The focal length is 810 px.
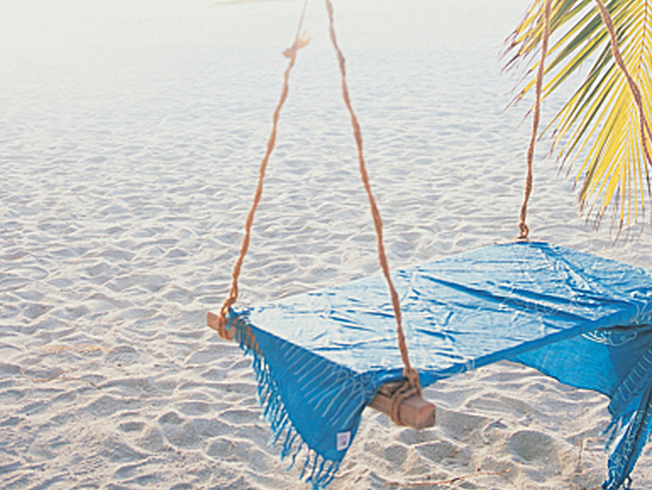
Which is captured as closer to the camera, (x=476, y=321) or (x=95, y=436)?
(x=476, y=321)

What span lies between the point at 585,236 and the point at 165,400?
2.40 meters

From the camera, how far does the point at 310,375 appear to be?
5.40 ft

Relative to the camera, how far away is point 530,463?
225 centimetres

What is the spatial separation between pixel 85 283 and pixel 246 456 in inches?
63.4

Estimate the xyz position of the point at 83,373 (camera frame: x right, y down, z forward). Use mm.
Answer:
(-845, 449, 2817)

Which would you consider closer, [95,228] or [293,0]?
[95,228]

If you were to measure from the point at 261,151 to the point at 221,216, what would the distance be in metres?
1.72

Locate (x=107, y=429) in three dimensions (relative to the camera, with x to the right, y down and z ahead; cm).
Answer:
(-66, 56, 246)

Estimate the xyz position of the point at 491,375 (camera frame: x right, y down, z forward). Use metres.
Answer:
(0.57, 0.45, 2.77)

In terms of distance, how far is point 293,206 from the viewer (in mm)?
4645

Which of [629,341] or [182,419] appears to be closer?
[629,341]

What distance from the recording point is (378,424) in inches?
97.2

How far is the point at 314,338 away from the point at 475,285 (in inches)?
20.5

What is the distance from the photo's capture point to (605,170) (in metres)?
2.86

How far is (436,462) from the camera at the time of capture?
89.0 inches

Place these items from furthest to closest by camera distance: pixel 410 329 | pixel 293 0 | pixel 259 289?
pixel 293 0 → pixel 259 289 → pixel 410 329

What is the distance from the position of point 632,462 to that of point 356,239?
220 cm

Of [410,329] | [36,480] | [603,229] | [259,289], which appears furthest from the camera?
[603,229]

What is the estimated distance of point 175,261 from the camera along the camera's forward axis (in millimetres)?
3876

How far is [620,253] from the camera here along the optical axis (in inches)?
150

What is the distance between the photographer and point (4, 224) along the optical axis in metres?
4.47

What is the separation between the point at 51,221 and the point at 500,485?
10.5ft
